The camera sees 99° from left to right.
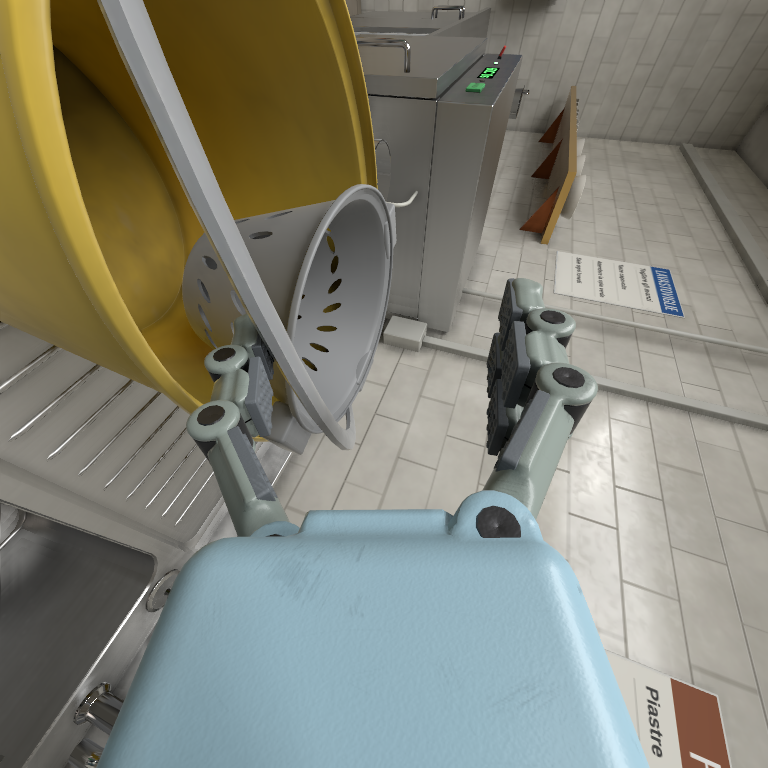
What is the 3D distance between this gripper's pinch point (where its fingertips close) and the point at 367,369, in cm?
26.4

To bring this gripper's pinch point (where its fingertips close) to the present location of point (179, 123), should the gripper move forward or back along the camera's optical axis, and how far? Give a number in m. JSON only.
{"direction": "back", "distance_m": 0.061}

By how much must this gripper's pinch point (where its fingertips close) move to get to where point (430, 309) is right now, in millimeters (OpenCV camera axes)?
(147, -211, 877)

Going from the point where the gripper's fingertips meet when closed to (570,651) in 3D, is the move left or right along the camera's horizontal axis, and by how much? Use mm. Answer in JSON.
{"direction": "right", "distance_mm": 25}

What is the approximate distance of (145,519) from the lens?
50.5 cm

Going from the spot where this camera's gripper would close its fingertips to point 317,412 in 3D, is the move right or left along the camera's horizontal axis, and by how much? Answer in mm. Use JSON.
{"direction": "left", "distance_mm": 32}

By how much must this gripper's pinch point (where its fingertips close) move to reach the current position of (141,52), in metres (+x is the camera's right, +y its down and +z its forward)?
(-0.055, -0.053, -0.069)

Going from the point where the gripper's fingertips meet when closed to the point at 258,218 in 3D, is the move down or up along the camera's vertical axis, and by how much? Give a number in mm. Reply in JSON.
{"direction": "up", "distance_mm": 110}

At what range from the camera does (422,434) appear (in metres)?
0.85

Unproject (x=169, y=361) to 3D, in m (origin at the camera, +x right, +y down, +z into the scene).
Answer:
(-0.241, -0.025, 0.365)

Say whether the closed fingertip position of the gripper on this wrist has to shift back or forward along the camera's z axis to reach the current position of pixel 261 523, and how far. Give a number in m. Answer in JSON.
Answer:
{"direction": "back", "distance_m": 0.066}

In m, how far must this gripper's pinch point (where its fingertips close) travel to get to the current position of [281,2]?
0.22

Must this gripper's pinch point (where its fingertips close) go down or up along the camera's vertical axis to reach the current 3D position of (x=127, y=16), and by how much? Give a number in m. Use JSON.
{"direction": "up", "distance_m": 0.059}

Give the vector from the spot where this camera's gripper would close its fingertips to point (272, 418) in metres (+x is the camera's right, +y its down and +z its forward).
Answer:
(-0.085, 0.050, 0.104)

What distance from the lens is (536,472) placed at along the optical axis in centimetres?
7.0

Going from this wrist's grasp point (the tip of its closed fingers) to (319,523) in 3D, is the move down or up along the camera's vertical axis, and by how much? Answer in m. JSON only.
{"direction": "down", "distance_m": 0.050}

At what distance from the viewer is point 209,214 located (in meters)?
0.09

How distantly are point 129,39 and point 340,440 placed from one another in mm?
178
